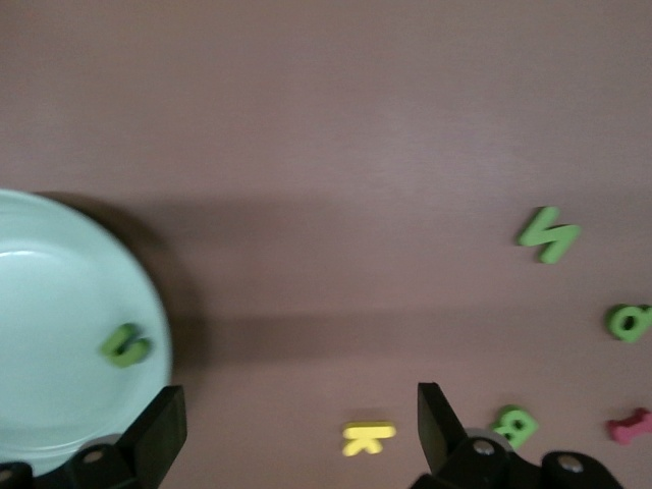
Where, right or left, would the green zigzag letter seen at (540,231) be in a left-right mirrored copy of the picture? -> left
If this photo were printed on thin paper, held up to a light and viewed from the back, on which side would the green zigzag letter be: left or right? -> left
